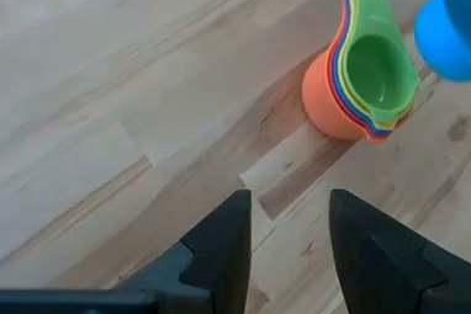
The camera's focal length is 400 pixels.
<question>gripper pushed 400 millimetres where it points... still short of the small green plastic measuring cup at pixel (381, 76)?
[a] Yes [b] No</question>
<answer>[b]</answer>
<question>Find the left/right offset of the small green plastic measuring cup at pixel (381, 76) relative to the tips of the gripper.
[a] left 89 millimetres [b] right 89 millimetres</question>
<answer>[b]</answer>
